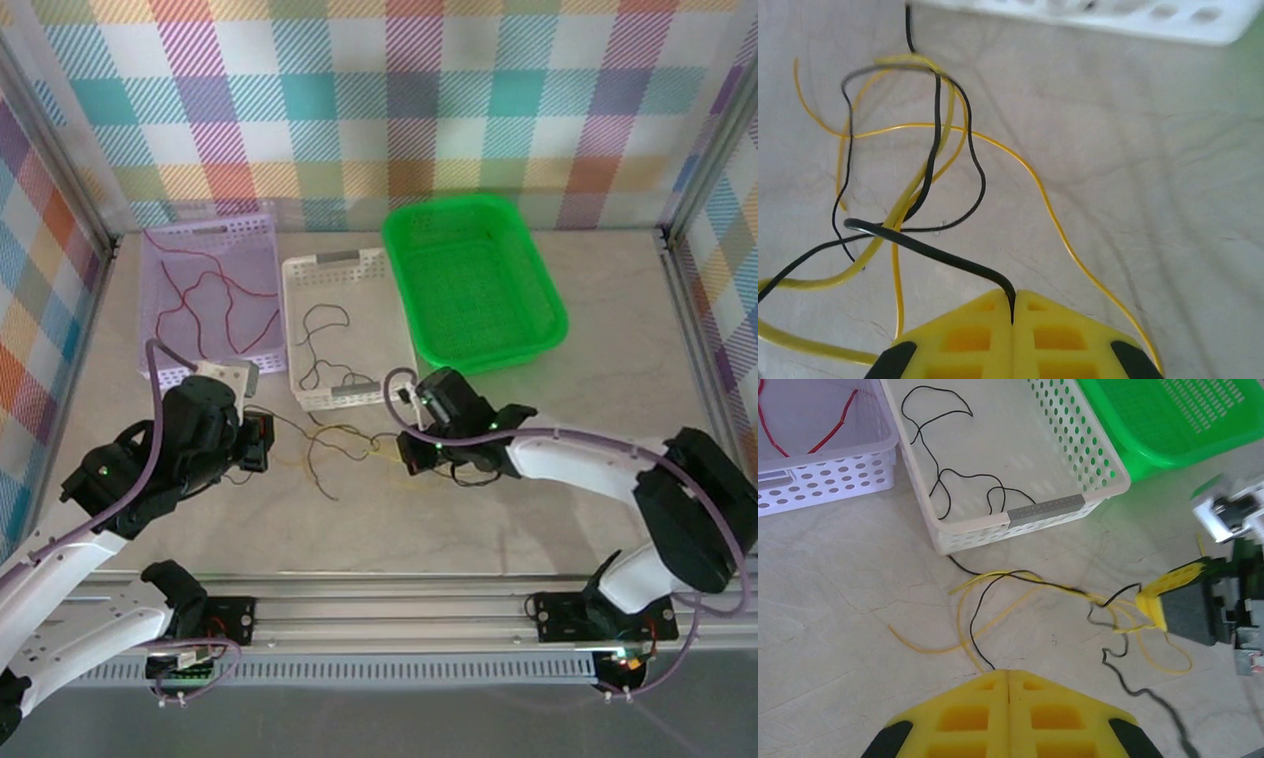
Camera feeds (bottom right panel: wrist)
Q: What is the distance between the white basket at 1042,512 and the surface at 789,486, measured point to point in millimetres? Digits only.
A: 220
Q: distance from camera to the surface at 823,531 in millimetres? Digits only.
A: 307
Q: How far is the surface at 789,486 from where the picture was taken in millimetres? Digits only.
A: 266
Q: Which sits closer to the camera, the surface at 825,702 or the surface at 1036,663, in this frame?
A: surface at 825,702
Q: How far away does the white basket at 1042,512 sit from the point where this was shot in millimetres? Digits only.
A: 278
